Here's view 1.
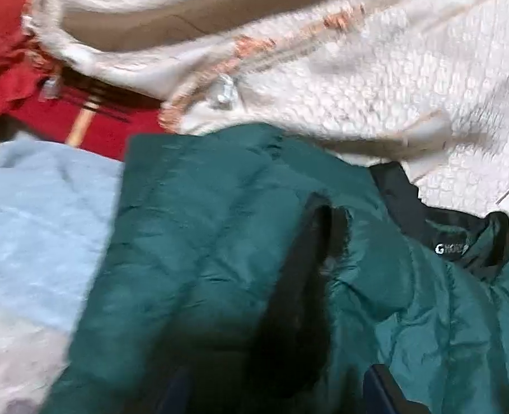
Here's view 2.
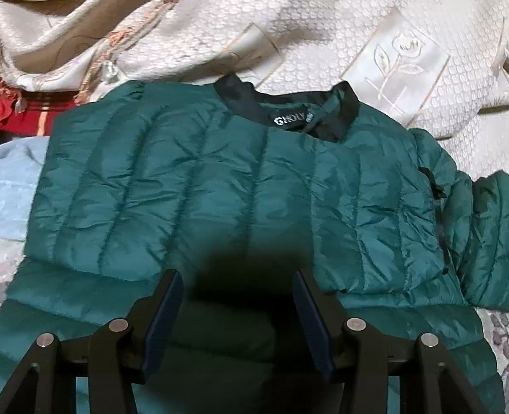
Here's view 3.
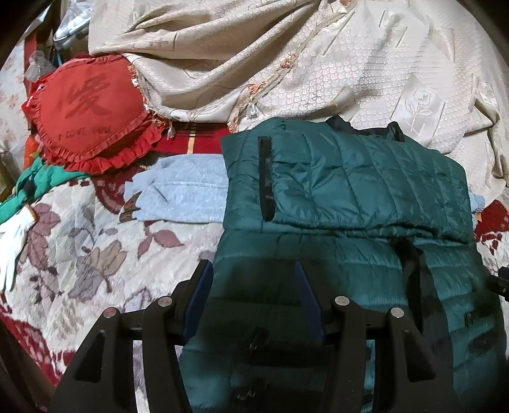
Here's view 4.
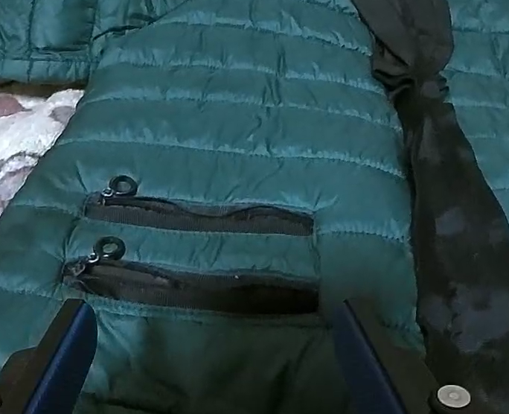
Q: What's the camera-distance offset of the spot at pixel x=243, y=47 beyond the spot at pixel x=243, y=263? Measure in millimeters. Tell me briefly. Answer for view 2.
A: 81 mm behind.
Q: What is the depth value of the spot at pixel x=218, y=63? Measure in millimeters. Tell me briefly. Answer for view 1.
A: Around 280 mm.
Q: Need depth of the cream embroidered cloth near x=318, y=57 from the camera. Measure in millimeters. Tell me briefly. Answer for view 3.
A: 271 mm or so.
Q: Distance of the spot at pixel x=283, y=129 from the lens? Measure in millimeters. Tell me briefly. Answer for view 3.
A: Around 297 mm.
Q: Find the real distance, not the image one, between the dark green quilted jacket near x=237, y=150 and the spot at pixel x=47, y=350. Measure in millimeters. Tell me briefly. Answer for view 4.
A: Straight line: 177 mm.
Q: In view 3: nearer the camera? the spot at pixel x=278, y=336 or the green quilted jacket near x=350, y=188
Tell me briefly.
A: Going with the spot at pixel x=278, y=336.
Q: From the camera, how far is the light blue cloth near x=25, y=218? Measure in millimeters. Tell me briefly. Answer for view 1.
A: 205 mm.
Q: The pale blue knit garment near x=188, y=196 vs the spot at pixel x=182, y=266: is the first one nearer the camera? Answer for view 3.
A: No
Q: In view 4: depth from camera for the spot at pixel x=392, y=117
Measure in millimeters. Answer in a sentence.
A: The depth is 285 mm.
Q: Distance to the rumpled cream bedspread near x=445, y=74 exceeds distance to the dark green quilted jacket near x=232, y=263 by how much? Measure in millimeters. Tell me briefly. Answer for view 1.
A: Roughly 76 mm.
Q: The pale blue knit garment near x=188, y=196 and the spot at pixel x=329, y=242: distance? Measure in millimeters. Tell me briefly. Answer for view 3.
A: 208 mm or so.
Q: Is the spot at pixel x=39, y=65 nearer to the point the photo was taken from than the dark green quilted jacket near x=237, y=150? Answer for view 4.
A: No
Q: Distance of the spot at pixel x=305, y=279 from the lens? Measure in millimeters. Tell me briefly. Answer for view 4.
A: Somewhere near 190 mm.
